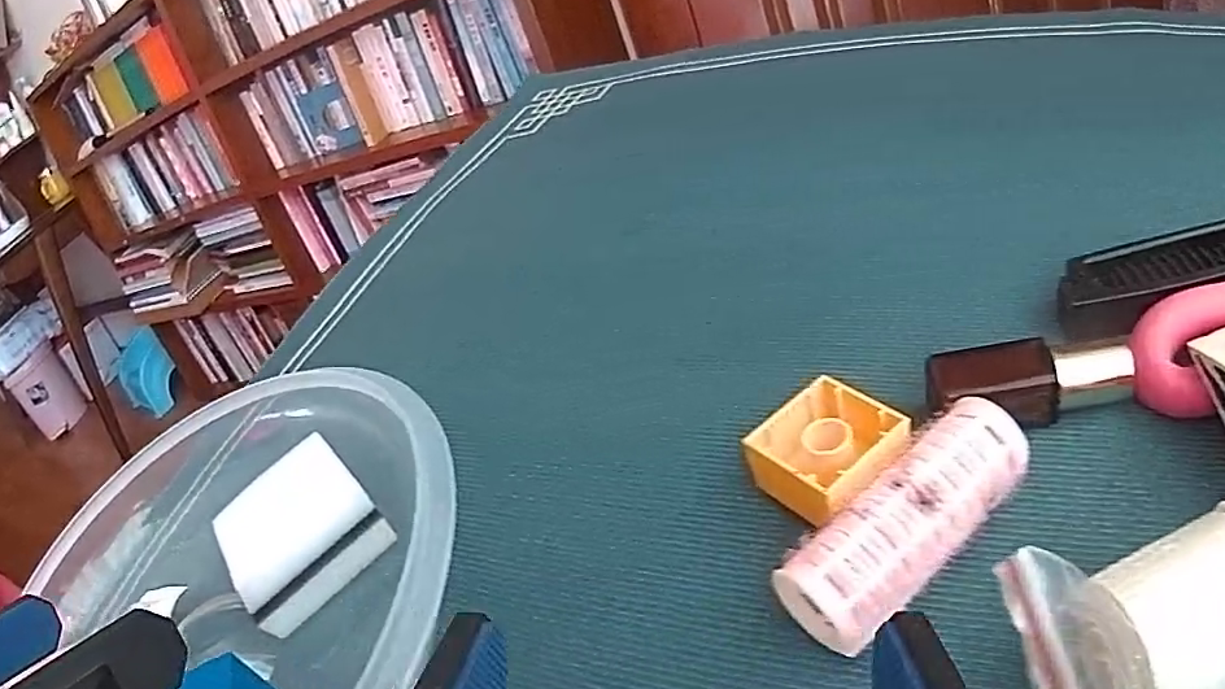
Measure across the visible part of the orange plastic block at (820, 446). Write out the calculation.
Real span ≈ 3.7 cm
Edge pixels: (771, 494), (871, 398)
Span in the image = √((871 − 771)² + (494 − 398)²) = 139 px
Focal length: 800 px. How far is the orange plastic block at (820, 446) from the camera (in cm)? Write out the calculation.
Distance from the camera = focal length × real span ÷ span in the image = 800 × 3.7 ÷ 139 = 21.3 cm
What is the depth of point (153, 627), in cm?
13.4
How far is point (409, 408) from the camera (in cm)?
24.4
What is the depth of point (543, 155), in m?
0.482
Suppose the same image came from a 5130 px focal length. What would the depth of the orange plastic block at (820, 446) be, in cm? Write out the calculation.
Distance from the camera = focal length × real span ÷ span in the image = 5130 × 3.7 ÷ 139 = 136.6 cm
